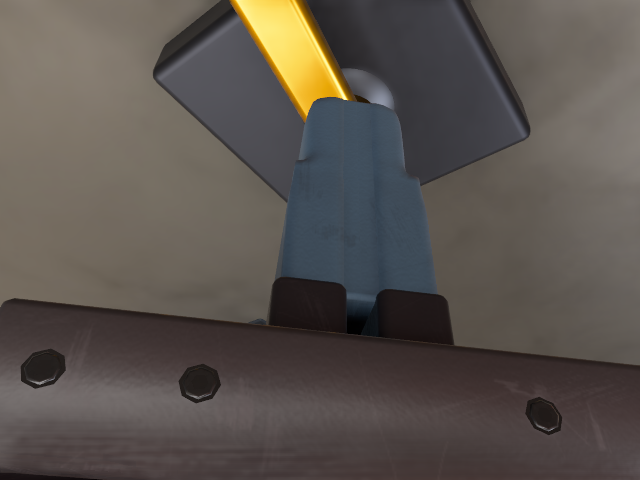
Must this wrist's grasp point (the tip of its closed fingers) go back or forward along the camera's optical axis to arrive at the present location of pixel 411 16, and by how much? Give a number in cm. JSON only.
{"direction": "forward", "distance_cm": 2.9}

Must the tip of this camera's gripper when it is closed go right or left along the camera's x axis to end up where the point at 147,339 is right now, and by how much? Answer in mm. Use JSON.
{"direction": "left", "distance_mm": 26}

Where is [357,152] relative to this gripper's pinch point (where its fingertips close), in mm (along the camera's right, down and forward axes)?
(2, 2, -26)

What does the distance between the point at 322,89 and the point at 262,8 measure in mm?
29

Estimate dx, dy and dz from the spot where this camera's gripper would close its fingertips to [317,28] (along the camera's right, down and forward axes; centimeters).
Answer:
(-0.6, -4.0, 1.6)

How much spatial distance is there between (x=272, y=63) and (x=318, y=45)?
15 mm

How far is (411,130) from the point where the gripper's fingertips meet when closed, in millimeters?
71

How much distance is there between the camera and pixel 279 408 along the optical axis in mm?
62

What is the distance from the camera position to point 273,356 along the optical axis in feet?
0.22

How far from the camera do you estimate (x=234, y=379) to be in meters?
0.06

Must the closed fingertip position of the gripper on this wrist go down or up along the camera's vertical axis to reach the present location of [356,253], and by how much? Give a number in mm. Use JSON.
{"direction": "down", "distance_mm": 21}

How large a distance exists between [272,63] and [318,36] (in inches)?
0.61

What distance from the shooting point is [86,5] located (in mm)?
180

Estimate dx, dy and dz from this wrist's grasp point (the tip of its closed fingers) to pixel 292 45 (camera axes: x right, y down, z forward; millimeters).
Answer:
(-13, -35, 17)

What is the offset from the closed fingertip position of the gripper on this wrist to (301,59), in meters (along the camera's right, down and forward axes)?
(-0.010, -0.032, 0.020)

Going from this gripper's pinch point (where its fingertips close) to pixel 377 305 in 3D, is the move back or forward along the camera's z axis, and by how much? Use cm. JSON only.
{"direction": "back", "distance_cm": 4.8}

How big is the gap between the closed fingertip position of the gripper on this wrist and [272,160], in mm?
81

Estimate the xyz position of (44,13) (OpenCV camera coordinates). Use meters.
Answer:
(-0.096, -0.079, 0.183)

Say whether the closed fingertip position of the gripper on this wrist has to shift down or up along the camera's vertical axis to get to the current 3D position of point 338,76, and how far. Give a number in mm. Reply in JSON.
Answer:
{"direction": "up", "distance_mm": 29}

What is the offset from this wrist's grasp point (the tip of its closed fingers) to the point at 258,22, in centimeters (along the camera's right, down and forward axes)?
(-2.2, -4.0, 1.2)
